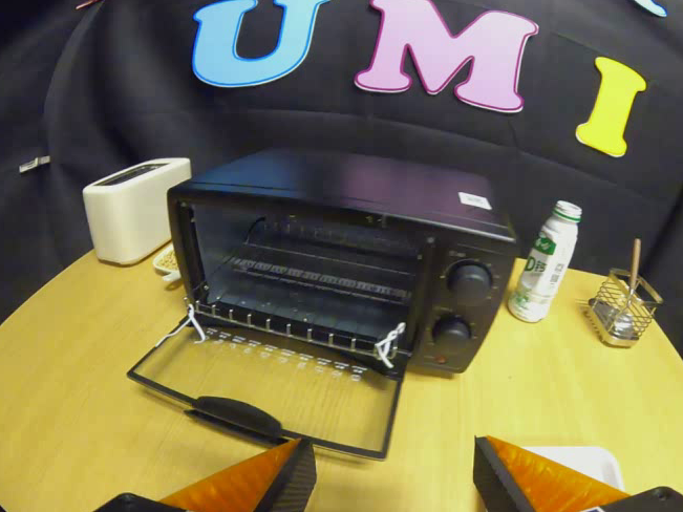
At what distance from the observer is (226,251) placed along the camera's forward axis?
1.383 feet

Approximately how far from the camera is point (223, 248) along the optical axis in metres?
0.415

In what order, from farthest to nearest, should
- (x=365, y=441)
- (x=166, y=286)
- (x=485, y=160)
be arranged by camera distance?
(x=485, y=160)
(x=166, y=286)
(x=365, y=441)

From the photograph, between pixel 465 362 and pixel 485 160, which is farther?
pixel 485 160

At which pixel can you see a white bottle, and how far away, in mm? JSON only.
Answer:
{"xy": [546, 263], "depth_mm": 415}

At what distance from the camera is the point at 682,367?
12.60 inches

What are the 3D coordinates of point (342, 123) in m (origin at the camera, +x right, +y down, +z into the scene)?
(-0.008, -0.326, 0.686)

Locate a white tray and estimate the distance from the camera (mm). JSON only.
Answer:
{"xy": [584, 463], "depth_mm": 212}

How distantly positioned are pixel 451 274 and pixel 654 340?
18.55 inches

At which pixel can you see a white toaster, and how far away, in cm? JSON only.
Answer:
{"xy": [133, 208], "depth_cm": 51.0}

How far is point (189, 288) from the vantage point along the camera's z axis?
1.214ft

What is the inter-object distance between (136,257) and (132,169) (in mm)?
207

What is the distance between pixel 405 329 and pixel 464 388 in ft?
0.344

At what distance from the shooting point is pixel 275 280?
43.7cm

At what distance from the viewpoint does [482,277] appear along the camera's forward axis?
0.269 meters

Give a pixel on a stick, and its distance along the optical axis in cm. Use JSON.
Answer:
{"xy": [635, 263], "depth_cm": 41.9}

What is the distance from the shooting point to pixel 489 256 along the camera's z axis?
268 mm

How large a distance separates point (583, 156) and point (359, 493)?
0.869 m

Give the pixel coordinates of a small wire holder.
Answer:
(623, 308)

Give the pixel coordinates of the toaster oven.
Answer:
(348, 258)

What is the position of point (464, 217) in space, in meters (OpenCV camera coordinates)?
(0.103, -0.040, 0.280)

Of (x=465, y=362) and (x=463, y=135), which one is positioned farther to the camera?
(x=463, y=135)

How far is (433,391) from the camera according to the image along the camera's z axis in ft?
1.068
